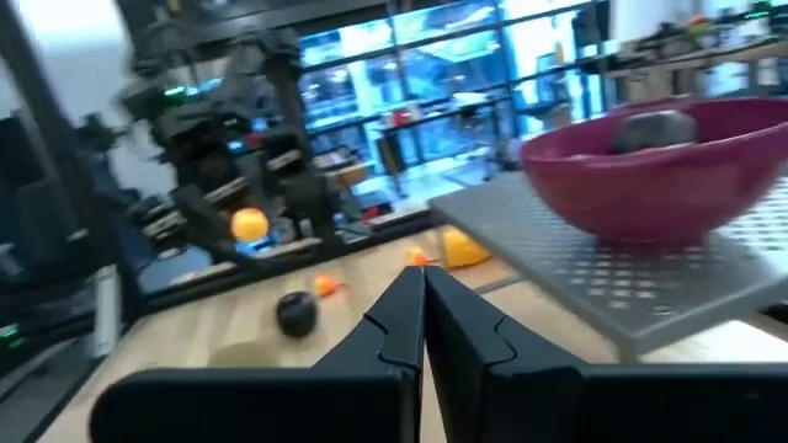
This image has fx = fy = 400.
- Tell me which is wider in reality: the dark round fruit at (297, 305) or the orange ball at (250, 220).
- The dark round fruit
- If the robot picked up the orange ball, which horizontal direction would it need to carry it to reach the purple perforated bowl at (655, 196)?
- Right
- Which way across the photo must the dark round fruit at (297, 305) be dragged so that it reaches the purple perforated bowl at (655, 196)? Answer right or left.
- Right
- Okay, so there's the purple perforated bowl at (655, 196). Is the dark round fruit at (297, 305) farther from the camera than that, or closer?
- Farther
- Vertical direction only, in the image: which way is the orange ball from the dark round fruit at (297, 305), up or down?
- Up
